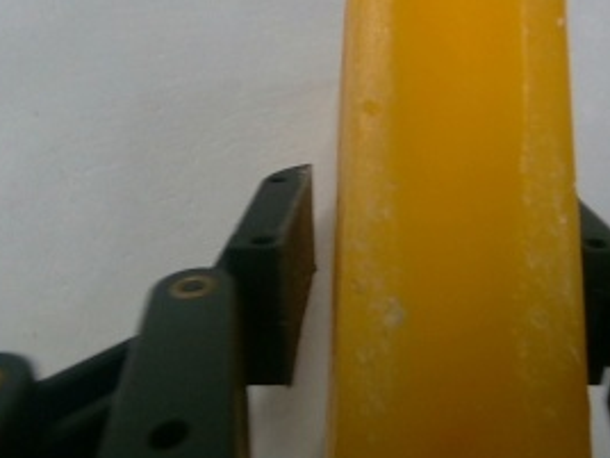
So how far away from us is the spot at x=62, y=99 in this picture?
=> Approximately 0.134 m
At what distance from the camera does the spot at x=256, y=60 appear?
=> Approximately 0.134 m
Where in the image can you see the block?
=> x=463, y=219
